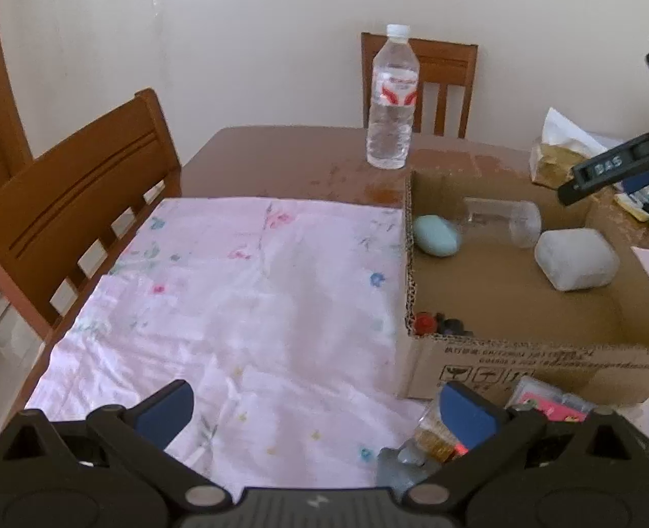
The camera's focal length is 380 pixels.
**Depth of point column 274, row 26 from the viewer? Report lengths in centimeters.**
111.1

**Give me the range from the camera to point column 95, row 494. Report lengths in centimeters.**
4.9

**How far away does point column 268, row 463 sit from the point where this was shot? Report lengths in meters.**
0.230

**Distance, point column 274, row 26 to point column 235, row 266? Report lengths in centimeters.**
109.8

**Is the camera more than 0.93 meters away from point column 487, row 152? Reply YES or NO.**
NO

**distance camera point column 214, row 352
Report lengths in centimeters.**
30.0

